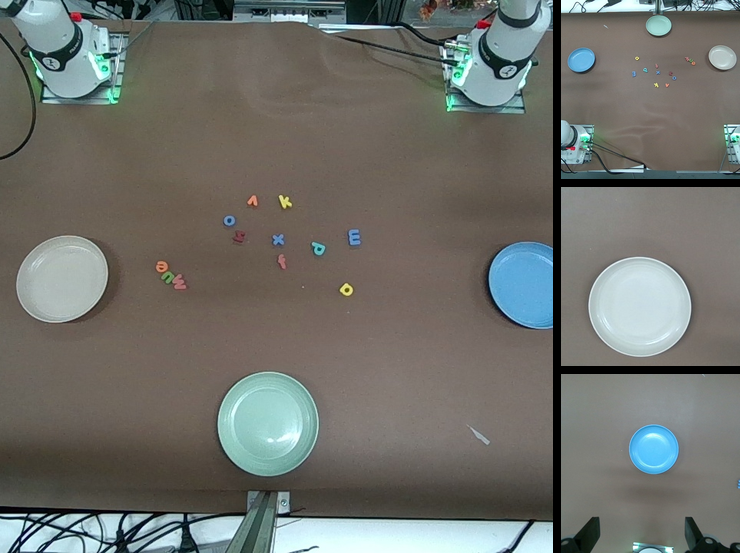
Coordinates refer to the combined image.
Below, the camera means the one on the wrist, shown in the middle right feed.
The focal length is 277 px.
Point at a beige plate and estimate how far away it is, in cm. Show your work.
Pixel: (639, 306)
Edges: (588, 307), (691, 307)
Apparent size = 691 - 588 = 103 px
True size: about 20.2 cm
Distance from the camera = focal length * true size / apparent size = 277 * 20.2 / 103 = 54.3 cm
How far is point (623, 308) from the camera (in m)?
0.555
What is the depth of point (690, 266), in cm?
54.3
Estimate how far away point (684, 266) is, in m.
0.543
